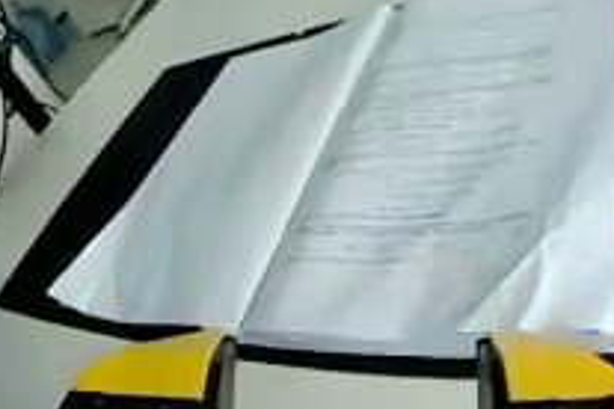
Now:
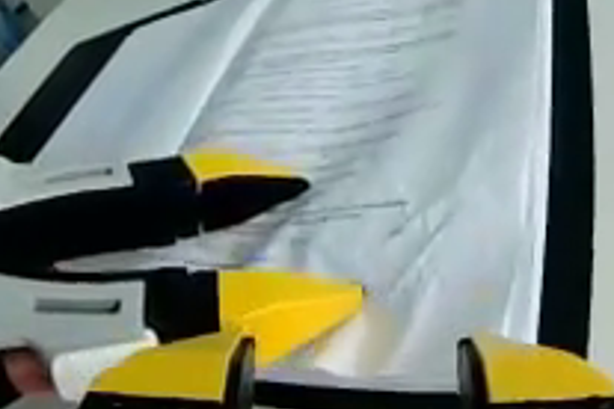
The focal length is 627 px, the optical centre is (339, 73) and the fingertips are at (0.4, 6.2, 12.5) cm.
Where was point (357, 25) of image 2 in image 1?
[459, 66]
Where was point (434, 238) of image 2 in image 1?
[547, 247]
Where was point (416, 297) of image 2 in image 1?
[531, 297]
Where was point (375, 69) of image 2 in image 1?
[480, 105]
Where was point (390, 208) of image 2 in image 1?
[511, 221]
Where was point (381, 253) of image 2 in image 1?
[506, 258]
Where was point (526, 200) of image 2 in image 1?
out of view
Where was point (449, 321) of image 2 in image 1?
[554, 320]
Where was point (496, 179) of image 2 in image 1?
[597, 200]
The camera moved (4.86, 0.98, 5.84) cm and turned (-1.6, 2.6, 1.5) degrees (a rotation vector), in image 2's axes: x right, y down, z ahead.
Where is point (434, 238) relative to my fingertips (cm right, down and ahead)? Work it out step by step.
Same point in image 1: (547, 247)
Lens distortion: too large to triangulate
Estimated depth ≈ 19.3 cm
Right of the camera ≈ 3.0 cm
Down from the camera ≈ 5.3 cm
From the fingertips = (right, down, depth) - fingertips = (3.0, 5.3, 19.3) - (0.4, 6.2, 12.5) = (2.6, -0.9, 6.8) cm
Is that point where the fingertips would close? no
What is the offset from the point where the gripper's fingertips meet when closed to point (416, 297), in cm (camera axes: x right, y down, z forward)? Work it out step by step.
Same point in image 1: (531, 297)
Lens distortion: too large to triangulate
Estimated depth ≈ 17.9 cm
Right of the camera ≈ 2.3 cm
Down from the camera ≈ 6.7 cm
From the fingertips = (right, down, depth) - fingertips = (2.3, 6.7, 17.9) - (0.4, 6.2, 12.5) = (1.9, 0.5, 5.4) cm
Is that point where the fingertips would close? no
